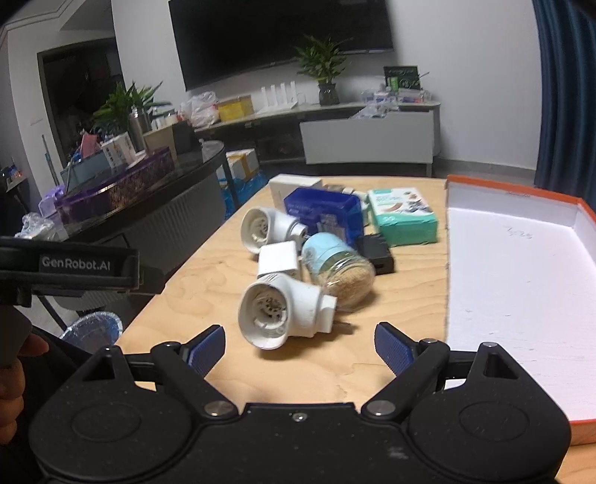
Q: distance between the point at x=265, y=153 and the point at x=220, y=99?
(1) 0.62 metres
(2) 1.27 metres
(3) 0.30 metres
(4) 0.14 metres
(1)
Which is more close to camera, the point at x=95, y=173 or the point at x=220, y=99?
(1) the point at x=220, y=99
(2) the point at x=95, y=173
(2)
Tell me the distance between the point at x=339, y=216 and the point at x=300, y=167.
(1) 6.55 metres
(2) 1.48 metres
(3) 2.43 metres
(4) 3.99 metres
(2)
Range to the point at x=300, y=167?
(1) 1.66 metres
(2) 0.87 metres
(1)
